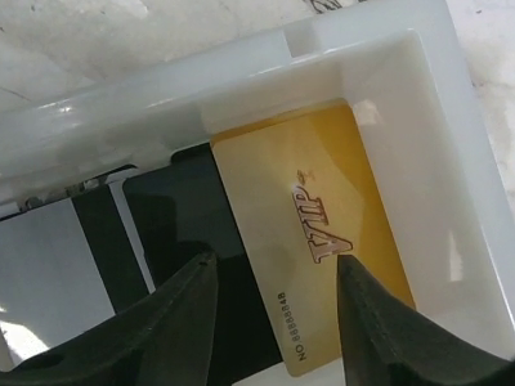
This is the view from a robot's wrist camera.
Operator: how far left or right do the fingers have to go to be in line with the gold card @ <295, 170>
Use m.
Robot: right 0.006
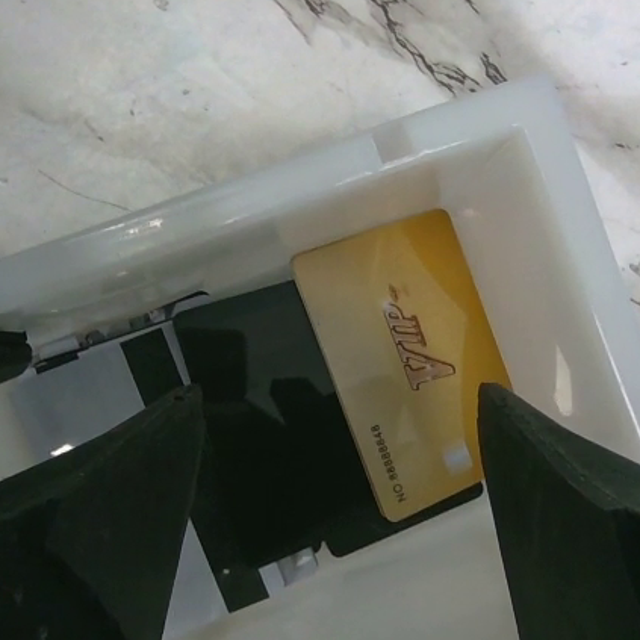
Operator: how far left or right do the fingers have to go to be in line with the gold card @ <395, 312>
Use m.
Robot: right 0.017
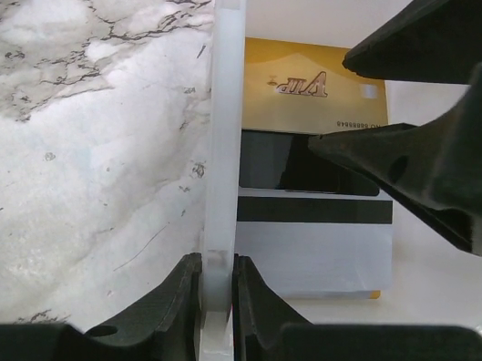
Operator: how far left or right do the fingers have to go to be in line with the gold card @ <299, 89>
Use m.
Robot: right 0.042
